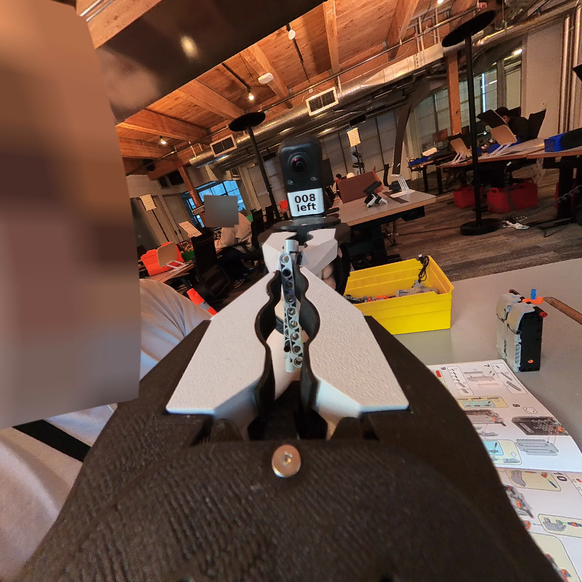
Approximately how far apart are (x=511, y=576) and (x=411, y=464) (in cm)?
1.7

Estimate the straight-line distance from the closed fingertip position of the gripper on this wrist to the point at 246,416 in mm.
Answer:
97

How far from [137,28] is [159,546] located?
3705 millimetres

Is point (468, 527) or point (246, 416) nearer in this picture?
point (468, 527)

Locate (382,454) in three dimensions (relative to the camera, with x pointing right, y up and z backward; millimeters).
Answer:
(19, -34, -51)

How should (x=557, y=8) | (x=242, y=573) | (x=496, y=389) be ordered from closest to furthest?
(x=242, y=573)
(x=496, y=389)
(x=557, y=8)

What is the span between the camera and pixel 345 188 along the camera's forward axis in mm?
2695

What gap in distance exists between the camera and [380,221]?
166.7cm

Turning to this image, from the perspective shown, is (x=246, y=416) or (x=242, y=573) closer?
(x=242, y=573)

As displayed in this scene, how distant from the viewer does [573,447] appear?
0.273 meters

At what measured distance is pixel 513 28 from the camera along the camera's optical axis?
444.5cm

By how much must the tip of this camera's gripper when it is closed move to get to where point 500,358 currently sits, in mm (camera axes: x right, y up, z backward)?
(366, -131, -273)

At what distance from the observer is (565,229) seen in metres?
2.250

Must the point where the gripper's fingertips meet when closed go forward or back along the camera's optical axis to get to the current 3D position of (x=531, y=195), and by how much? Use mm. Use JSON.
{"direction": "forward", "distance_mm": 2815}

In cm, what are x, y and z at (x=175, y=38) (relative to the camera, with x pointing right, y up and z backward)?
(-108.9, 238.5, -231.0)

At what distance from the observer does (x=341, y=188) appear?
2706 millimetres

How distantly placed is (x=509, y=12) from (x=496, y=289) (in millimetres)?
6904

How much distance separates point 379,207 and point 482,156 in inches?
101.18

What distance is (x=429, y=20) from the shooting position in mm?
4944

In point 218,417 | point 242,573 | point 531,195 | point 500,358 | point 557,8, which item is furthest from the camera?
point 557,8

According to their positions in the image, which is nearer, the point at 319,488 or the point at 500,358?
the point at 319,488

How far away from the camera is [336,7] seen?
3832 mm

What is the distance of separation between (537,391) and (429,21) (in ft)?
25.231

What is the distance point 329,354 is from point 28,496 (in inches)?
13.54

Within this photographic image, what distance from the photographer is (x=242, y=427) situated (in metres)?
0.072

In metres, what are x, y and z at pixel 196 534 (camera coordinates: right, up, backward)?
(-0.016, -0.041, -0.041)

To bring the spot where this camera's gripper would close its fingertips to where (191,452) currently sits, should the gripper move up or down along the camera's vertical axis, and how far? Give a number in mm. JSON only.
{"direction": "down", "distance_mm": 47}
